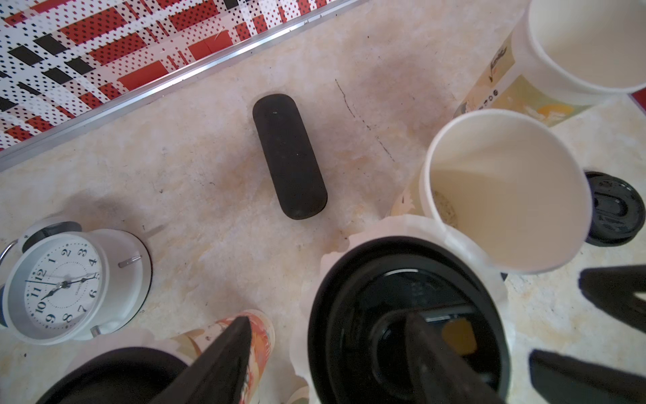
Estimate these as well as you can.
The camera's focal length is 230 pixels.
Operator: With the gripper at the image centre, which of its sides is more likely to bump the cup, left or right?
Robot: right
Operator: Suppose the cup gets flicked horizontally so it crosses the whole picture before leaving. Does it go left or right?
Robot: left
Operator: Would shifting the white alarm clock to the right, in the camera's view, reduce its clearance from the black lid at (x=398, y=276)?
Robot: yes
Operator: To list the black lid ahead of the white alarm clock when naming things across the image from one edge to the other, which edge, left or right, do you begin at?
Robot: right
